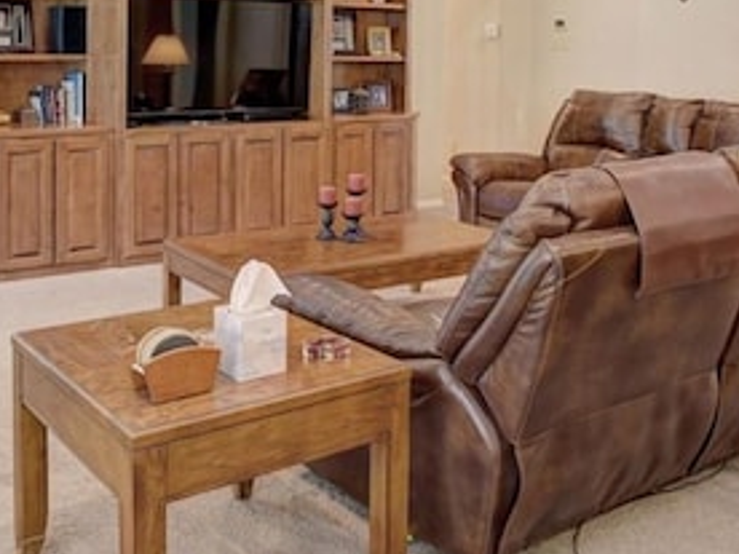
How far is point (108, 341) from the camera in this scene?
2.35 m

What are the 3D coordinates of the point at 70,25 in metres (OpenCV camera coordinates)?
(-1.69, -1.43, 5.95)

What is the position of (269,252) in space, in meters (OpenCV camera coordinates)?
(-0.37, -0.09, 3.90)

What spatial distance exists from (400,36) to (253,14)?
136 centimetres

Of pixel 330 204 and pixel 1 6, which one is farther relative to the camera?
pixel 1 6

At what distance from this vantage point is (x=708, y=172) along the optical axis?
228 cm

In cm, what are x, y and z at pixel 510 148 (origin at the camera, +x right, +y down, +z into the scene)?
(114, -105, 849)

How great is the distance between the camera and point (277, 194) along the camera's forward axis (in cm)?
649

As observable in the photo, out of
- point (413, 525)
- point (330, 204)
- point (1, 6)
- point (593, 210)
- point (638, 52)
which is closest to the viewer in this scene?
point (593, 210)

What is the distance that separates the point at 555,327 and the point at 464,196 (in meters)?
4.02

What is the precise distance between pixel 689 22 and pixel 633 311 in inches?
231

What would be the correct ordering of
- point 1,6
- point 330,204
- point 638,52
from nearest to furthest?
point 330,204, point 1,6, point 638,52

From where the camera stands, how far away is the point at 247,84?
6.48 m

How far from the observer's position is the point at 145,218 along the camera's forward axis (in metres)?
6.01

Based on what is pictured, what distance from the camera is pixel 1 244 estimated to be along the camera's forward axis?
5538 millimetres

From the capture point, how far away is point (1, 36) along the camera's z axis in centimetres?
581

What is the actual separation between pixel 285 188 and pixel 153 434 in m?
4.75

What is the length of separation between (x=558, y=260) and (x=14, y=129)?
14.0 feet

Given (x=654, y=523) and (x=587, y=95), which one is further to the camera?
(x=587, y=95)

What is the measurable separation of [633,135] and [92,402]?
4749mm

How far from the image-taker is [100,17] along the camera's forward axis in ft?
19.2

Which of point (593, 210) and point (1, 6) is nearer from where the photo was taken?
point (593, 210)

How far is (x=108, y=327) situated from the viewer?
245 cm
